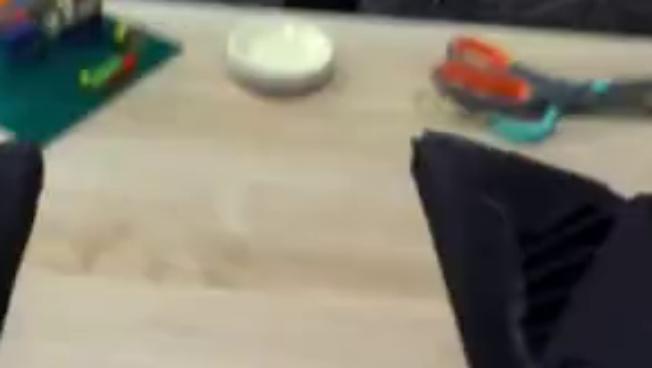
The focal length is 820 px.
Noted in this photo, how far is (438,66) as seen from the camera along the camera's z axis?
60.4 centimetres

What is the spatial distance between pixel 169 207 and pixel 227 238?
0.043 m

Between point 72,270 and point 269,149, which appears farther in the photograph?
point 269,149

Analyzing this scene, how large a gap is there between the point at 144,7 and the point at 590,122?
363 millimetres

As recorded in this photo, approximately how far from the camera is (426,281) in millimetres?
482

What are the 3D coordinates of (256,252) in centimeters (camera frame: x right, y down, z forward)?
(-4.1, 3.9, 47.9)

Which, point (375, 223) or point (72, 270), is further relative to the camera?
point (375, 223)

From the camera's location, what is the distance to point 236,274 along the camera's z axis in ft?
1.527

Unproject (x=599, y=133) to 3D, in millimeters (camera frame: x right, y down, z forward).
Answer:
(193, -38, 616)

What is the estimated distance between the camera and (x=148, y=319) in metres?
0.432

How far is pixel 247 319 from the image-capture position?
44.2 cm

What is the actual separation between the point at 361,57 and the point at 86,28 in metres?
0.219

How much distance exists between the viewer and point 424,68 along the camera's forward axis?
0.655 metres

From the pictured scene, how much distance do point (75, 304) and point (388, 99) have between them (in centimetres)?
28.6

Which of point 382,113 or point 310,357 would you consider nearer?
point 310,357

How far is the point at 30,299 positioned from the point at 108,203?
84 millimetres

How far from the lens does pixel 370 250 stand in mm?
494

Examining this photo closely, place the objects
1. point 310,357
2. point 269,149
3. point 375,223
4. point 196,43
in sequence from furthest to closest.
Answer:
point 196,43 > point 269,149 > point 375,223 > point 310,357

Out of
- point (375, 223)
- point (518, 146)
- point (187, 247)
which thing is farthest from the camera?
point (518, 146)

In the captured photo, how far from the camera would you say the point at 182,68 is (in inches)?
24.13

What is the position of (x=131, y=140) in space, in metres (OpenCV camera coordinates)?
(-0.131, -0.029, 0.542)

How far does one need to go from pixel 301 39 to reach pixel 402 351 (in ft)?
0.916

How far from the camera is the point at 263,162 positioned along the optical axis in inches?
21.32
